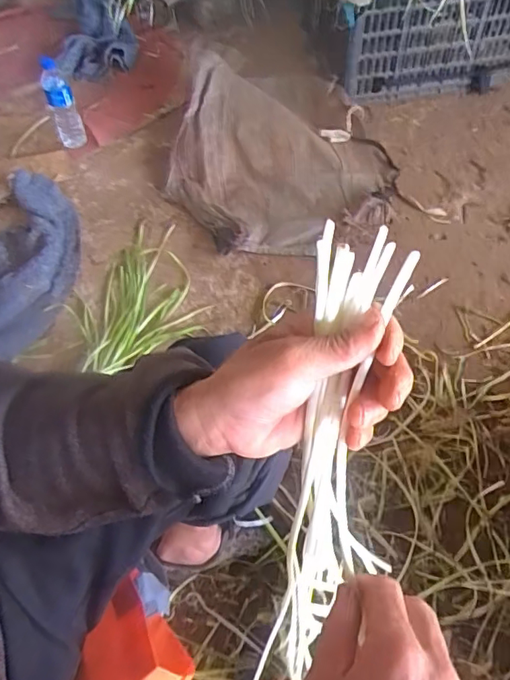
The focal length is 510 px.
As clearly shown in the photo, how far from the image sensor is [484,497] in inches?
29.98

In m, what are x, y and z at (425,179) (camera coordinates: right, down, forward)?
(0.422, -0.397, 1.265)

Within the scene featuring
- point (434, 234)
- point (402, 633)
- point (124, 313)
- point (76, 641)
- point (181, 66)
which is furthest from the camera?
point (181, 66)

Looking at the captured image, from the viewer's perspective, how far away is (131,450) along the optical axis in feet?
1.053

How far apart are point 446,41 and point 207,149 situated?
65.7cm

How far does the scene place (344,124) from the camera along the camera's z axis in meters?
1.259

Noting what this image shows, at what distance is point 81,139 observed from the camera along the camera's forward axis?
1334 mm

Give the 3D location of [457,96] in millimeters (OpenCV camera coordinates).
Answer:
(544, -655, 1375)

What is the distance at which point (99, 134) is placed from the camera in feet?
4.450

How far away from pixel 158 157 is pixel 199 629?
1057 millimetres

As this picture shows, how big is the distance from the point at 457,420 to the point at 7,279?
0.890 m

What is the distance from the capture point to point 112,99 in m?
1.437

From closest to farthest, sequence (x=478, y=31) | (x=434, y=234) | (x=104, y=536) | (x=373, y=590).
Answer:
1. (x=373, y=590)
2. (x=104, y=536)
3. (x=434, y=234)
4. (x=478, y=31)

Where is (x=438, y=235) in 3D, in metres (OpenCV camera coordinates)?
(0.397, -0.227, 1.107)

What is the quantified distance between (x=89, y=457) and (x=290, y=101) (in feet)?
4.067

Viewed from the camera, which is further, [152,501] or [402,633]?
[152,501]

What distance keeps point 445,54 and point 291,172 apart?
51.9 centimetres

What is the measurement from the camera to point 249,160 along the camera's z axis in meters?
1.226

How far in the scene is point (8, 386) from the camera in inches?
14.78

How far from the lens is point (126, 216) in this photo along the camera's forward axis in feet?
3.790

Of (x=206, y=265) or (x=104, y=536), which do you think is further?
(x=206, y=265)

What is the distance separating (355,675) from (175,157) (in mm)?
1197
